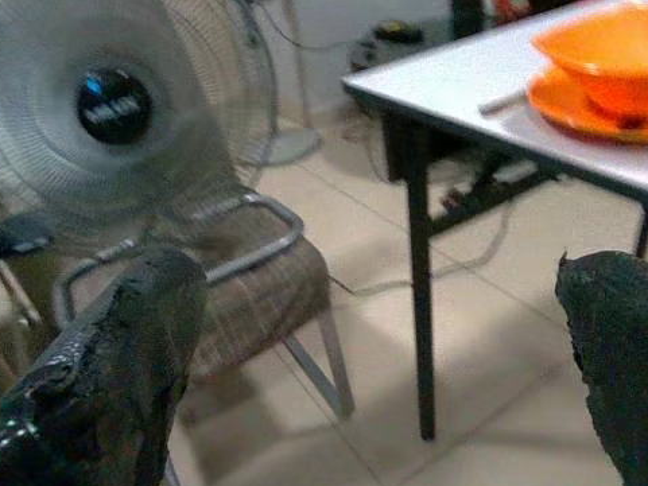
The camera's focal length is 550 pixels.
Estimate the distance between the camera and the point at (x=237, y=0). Somewhere near 70.3 centimeters.
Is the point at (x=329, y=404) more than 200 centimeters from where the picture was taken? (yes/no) no
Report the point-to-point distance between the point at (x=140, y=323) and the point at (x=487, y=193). They're about 72.7 centimeters apart.
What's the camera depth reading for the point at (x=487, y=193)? Its depth is about 75.4 centimeters.
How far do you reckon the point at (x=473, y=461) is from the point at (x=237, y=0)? It comes to 79.2 centimeters.
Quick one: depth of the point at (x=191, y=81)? 72.2 centimeters.
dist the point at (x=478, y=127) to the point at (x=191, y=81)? Just about 41.6 centimeters.
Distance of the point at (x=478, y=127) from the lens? The depth is 46.5 centimeters.
